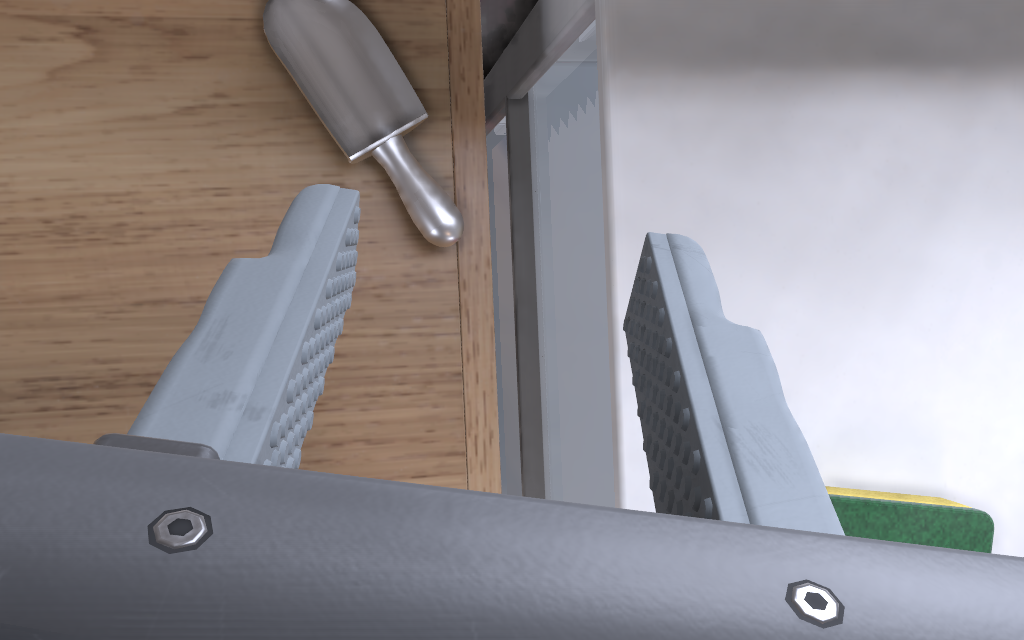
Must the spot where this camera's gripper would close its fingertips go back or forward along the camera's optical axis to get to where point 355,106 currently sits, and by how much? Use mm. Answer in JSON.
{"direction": "forward", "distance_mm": 293}

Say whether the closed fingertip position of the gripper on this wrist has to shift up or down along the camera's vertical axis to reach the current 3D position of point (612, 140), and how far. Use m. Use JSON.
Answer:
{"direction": "up", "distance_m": 0.069}

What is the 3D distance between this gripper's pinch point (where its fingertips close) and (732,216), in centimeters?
27.4

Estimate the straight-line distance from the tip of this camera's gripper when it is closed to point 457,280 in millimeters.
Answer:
309

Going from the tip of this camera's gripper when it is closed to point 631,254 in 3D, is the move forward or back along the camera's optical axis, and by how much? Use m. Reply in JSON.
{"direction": "forward", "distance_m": 0.242}

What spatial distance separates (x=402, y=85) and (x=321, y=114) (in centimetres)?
4.3

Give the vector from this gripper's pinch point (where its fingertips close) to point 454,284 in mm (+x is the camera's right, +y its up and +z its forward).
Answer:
(-27, 7, 308)

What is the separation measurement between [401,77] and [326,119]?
0.043 meters

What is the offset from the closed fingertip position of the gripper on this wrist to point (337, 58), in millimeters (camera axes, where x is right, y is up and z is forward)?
(-85, 120, 291)

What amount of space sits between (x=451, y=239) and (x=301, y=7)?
139 millimetres

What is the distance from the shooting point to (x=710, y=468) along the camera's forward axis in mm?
106

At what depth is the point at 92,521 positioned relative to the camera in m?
0.069

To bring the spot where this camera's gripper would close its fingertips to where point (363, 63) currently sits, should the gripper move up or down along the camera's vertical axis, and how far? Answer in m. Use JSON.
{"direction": "up", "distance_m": 0.118}

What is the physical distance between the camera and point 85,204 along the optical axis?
436mm

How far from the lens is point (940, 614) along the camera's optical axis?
7.4 centimetres

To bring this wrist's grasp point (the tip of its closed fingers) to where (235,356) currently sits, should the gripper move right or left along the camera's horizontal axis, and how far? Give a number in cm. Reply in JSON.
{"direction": "left", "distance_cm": 3.1}

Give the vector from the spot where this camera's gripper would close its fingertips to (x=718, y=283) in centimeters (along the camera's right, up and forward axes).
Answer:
(9.7, 0.6, 25.1)

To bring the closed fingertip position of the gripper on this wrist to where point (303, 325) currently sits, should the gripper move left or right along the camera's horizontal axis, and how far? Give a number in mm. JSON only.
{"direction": "left", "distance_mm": 25}

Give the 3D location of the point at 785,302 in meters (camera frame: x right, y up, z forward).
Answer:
(0.127, 0.008, 0.421)

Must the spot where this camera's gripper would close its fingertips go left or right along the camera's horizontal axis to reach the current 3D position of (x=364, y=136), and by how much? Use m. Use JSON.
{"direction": "left", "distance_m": 0.072}
